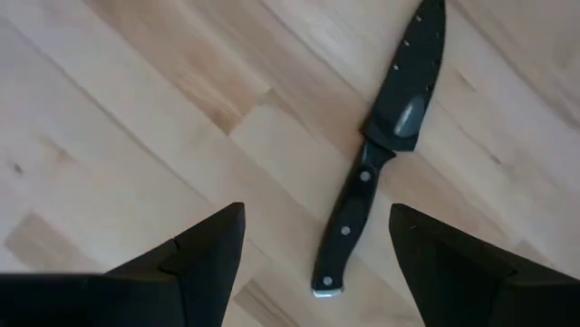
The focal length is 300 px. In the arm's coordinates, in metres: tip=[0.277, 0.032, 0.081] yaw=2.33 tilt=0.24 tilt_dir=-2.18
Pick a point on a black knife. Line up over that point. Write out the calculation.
Black knife: pixel (381, 149)
Where the gripper would land: (315, 175)
Error right in the image: about 0.041 m
Error up in the image: about 0.019 m
Image right, in the arm's axes = (cos(yaw), sin(yaw)) = (cos(2.33), sin(2.33)) = (-0.688, 0.725)
Image up, in the arm's axes = (-sin(yaw), cos(yaw)) = (-0.725, -0.688)
Move = error right * image right + error up * image up = 0.041 * (-0.688, 0.725) + 0.019 * (-0.725, -0.688) = (-0.042, 0.017) m
New position = tip + move = (0.277, 0.032) + (-0.042, 0.017) = (0.235, 0.049) m
Distance to move = sqrt((-0.042)^2 + 0.017^2) = 0.045 m
Already lined up (within 0.02 m)? 0.045 >= 0.02, so no
